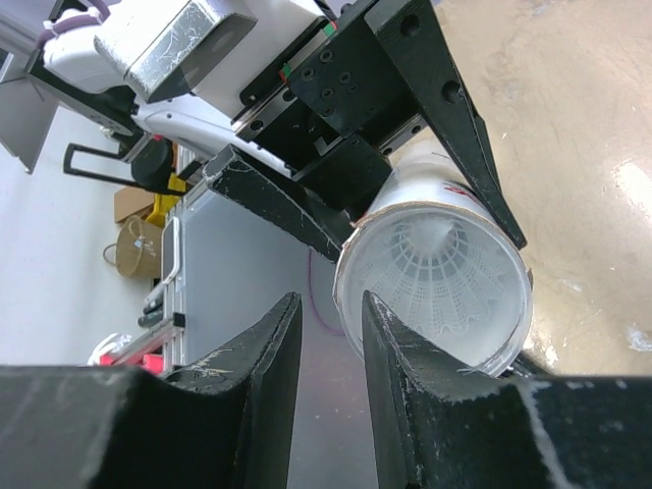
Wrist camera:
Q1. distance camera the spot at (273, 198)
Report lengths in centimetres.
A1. 18.5 cm

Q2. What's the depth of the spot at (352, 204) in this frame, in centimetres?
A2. 23.8 cm

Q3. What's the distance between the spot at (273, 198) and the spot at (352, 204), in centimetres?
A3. 6.6 cm

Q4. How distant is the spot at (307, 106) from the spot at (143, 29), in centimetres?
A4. 8.2 cm

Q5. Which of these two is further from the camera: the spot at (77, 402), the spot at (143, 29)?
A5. the spot at (143, 29)

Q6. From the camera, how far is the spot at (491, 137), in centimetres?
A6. 48.0 cm

